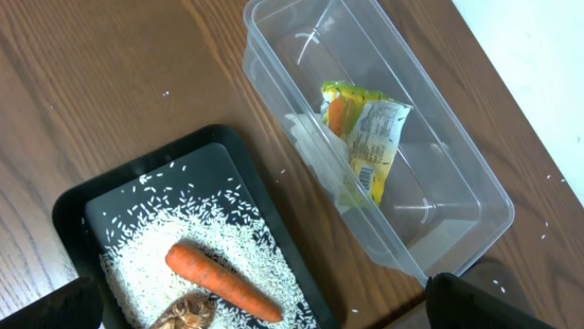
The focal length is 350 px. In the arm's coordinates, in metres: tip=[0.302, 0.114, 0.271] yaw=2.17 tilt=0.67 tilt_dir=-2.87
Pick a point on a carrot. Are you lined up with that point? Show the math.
Carrot: pixel (189, 261)
Spot straight below the gripper: (198, 246)
Gap right in the picture: about -0.010 m
Gap up in the picture: about -0.013 m
Picture right, in the arm's axes = (cos(yaw), sin(yaw)) = (cos(2.17), sin(2.17)) = (-0.564, 0.826)
Picture up, in the arm's axes = (-sin(yaw), cos(yaw)) = (-0.826, -0.564)
Move = gap right * picture right + gap up * picture up = -0.010 * (-0.564, 0.826) + (-0.013) * (-0.826, -0.564) = (0.016, -0.001) m
New position = tip + move = (0.302, 0.114) + (0.016, -0.001) = (0.318, 0.113) m
Distance to move = sqrt(0.016^2 + (-0.001)^2) = 0.016 m
Lined up (within 0.02 m)? 0.016 < 0.02, so yes
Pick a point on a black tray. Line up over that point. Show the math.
Black tray: pixel (214, 140)
Spot straight below the gripper: (198, 246)
Gap right in the picture: about 0.013 m
Gap up in the picture: about 0.115 m
Picture right, in the arm's axes = (cos(yaw), sin(yaw)) = (cos(2.17), sin(2.17)) = (-0.564, 0.826)
Picture up, in the arm's axes = (-sin(yaw), cos(yaw)) = (-0.826, -0.564)
Move = gap right * picture right + gap up * picture up = 0.013 * (-0.564, 0.826) + 0.115 * (-0.826, -0.564) = (-0.102, -0.054) m
New position = tip + move = (0.302, 0.114) + (-0.102, -0.054) = (0.200, 0.060) m
Distance to move = sqrt((-0.102)^2 + (-0.054)^2) = 0.115 m
Lined up before the move (within 0.02 m)? 0.115 >= 0.02, so no
